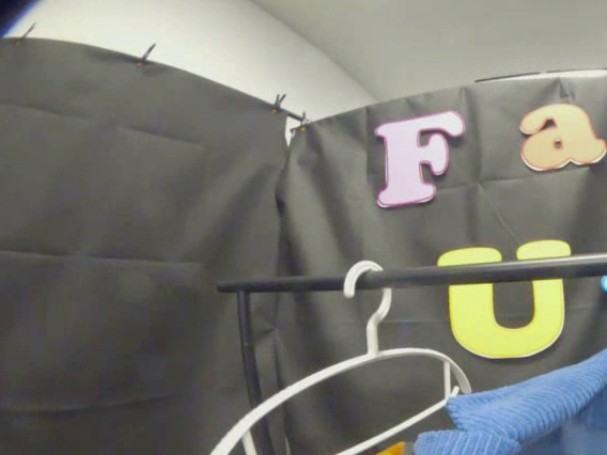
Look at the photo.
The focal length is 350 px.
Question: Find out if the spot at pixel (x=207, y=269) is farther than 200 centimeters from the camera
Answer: No.

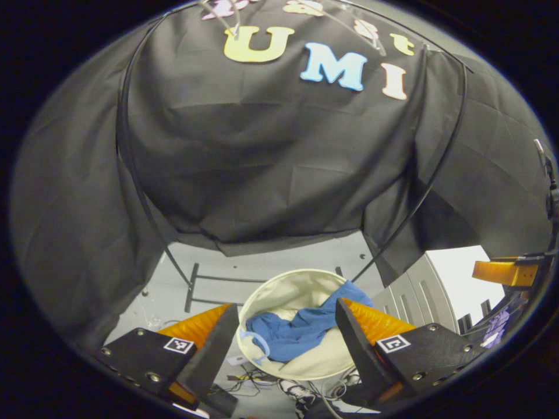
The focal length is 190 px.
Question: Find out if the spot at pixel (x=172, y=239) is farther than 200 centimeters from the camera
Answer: No.

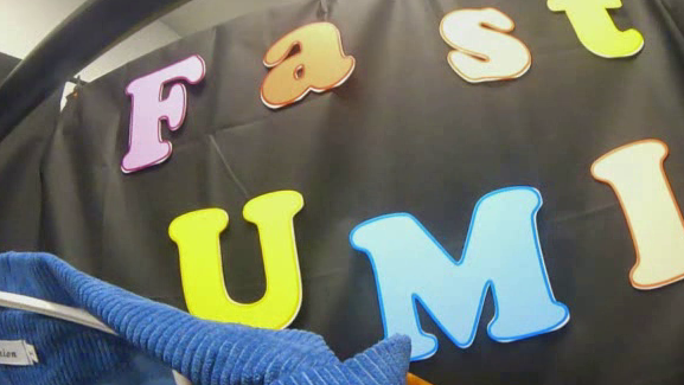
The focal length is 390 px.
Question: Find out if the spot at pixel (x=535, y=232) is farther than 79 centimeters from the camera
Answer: No.

